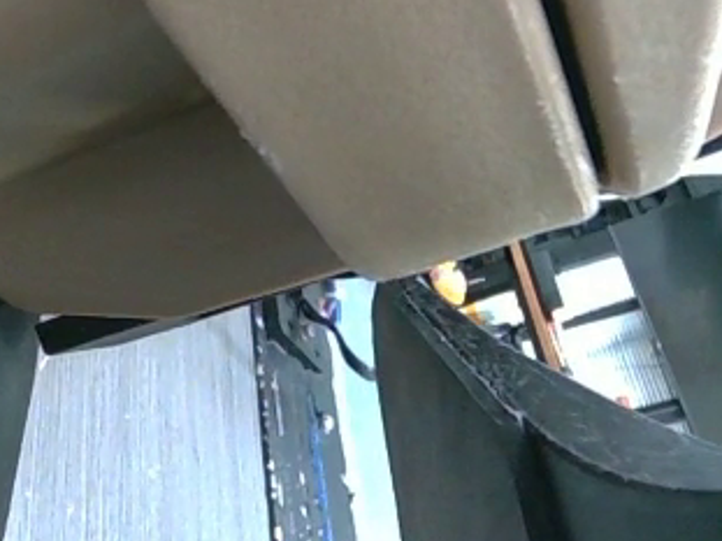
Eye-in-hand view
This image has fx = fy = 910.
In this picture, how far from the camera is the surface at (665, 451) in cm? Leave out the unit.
8.1
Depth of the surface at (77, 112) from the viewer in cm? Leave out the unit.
8.0
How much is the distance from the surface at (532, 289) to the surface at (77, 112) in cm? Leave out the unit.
331.3
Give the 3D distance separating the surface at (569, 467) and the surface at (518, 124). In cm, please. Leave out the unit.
2.8
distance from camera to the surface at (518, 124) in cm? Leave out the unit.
6.3
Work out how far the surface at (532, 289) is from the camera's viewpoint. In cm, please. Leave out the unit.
333.4
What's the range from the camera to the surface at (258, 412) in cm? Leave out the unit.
46.8
